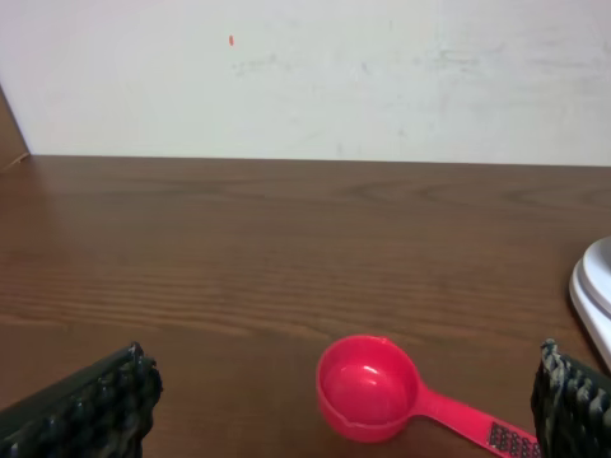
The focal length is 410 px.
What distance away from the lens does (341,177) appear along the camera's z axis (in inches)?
22.03

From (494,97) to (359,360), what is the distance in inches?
16.73

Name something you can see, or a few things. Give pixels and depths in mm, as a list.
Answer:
- red scoop [368, 387]: 270 mm
- pale wall [359, 76]: 545 mm

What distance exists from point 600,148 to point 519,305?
0.360 m

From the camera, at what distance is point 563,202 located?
0.468 metres

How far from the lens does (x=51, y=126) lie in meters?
0.659

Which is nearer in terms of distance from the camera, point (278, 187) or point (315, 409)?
point (315, 409)

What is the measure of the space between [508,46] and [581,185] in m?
0.202

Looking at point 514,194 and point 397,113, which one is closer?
point 514,194

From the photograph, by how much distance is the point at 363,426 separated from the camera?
8.87 inches

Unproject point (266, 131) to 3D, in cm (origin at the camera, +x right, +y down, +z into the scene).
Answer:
(-5.4, -14.1, 60.7)

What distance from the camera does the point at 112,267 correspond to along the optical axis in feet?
1.371

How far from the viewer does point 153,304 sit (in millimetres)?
368

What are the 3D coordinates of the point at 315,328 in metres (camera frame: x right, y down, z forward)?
(0.008, 0.079, 0.329)

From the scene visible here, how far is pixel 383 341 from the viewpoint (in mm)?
269

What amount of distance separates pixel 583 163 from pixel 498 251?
284 millimetres

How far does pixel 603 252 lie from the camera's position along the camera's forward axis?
32.1 centimetres
